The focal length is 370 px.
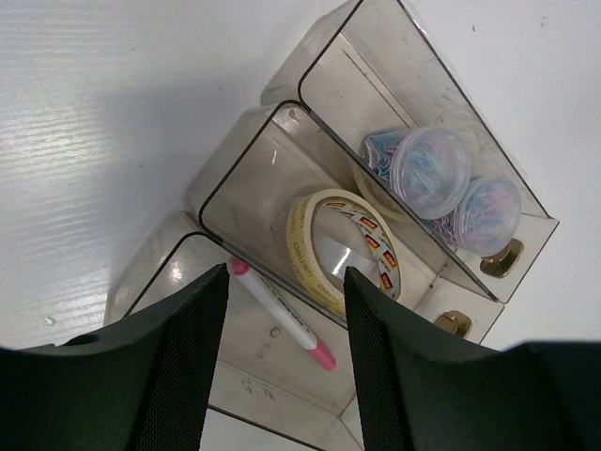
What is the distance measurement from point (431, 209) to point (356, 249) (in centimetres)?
6.9

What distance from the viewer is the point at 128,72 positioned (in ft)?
0.651

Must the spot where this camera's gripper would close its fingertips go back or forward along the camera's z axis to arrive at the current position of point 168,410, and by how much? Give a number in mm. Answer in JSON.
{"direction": "back", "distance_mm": 63}

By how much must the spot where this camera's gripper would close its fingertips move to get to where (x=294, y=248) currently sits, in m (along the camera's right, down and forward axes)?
(0.003, -0.005, 0.076)

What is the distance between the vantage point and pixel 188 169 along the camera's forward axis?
223 millimetres

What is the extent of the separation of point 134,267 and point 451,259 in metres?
0.220

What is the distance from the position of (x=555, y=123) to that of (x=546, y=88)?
37 mm

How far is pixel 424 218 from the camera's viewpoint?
24.0 centimetres

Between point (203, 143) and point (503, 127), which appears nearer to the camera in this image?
point (203, 143)

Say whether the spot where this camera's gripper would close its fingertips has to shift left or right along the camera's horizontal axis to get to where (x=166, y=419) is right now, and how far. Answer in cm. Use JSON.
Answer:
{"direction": "left", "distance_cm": 2.5}

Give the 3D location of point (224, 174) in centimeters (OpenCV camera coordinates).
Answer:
(-3.6, -2.6, 17.7)

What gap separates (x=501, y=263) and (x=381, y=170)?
139 mm

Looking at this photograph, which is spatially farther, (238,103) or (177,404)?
(238,103)

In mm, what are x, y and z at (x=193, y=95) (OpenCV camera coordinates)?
(-62, -78, 214)

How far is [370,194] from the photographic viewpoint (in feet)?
0.818

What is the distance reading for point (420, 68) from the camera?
22.6 cm

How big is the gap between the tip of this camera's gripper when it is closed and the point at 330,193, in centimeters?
10.1

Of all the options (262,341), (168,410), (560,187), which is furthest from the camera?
(560,187)

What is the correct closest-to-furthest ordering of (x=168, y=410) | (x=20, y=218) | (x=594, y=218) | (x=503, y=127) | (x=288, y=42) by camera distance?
1. (x=168, y=410)
2. (x=20, y=218)
3. (x=288, y=42)
4. (x=503, y=127)
5. (x=594, y=218)

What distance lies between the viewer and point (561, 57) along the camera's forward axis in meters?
0.332

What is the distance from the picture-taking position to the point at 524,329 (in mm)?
408

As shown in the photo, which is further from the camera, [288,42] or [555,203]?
[555,203]

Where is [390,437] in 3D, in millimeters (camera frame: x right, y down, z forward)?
(19, 44, 77)

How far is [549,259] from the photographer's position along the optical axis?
1.302 feet

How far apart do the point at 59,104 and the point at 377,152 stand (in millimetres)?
188

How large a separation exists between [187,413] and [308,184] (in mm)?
180

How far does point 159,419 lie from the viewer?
8.1cm
